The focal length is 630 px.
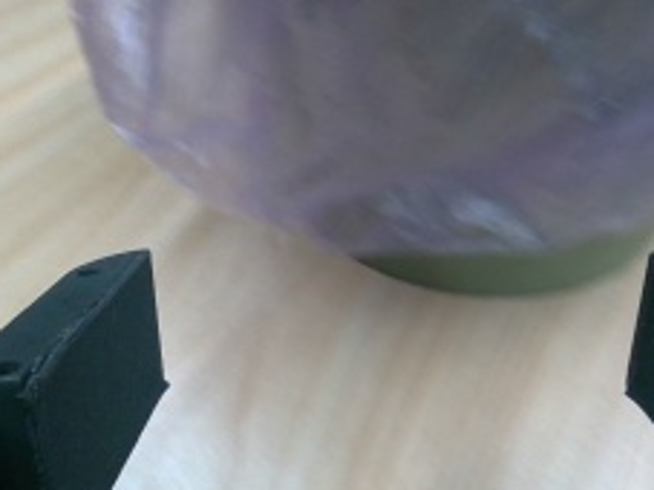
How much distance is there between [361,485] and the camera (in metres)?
0.169

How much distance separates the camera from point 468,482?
0.169 metres

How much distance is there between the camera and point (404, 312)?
21.2 centimetres

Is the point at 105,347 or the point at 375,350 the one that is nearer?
the point at 105,347

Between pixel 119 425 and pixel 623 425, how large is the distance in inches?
6.08

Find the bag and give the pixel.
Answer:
[456,76]

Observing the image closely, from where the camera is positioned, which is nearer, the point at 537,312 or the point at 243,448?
the point at 243,448

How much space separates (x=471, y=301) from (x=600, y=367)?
0.047 metres

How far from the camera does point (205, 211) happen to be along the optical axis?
0.250 m

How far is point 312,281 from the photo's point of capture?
22.2 cm

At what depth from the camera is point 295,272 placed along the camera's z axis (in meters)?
0.225

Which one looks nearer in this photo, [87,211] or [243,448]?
[243,448]

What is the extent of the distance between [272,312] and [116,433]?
0.131 meters

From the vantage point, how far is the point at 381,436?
179 millimetres

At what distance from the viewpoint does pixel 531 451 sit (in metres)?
0.175

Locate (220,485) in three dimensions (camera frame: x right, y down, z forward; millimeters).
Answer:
(-29, 67, 170)

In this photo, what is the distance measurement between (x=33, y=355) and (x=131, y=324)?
0.019m

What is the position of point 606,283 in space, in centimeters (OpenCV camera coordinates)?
(9.9, 1.4, 21.9)
